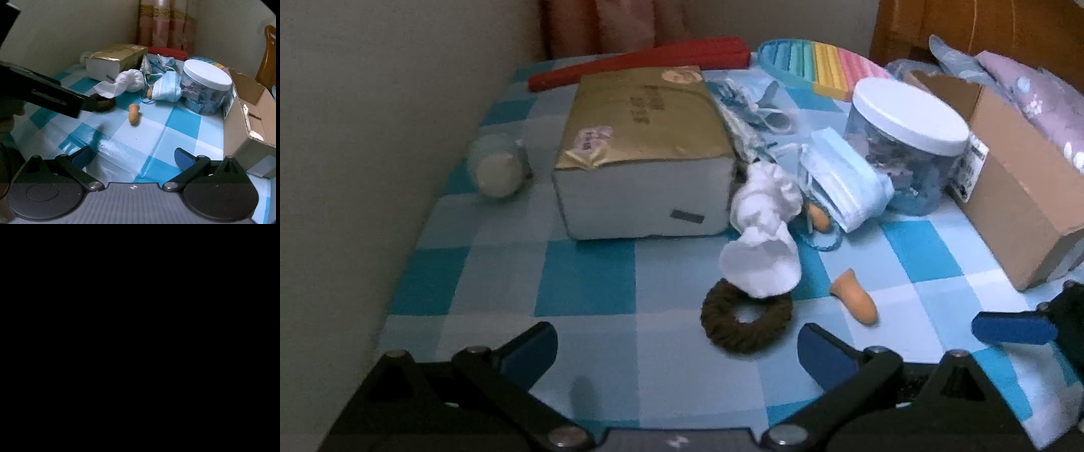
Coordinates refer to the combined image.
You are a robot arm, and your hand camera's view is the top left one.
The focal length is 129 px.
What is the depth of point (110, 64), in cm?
23.2
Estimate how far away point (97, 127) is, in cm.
18.3
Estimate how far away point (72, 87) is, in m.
0.260
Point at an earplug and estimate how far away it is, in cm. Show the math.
Pixel: (134, 114)
Edge pixels: (133, 125), (134, 103)
Apparent size = √((134 − 133)² + (125 − 103)²) = 22 px
Actual size ≈ 3.4 cm
Depth = focal length × actual size ÷ apparent size = 129 × 3.4 ÷ 22 = 19.9 cm
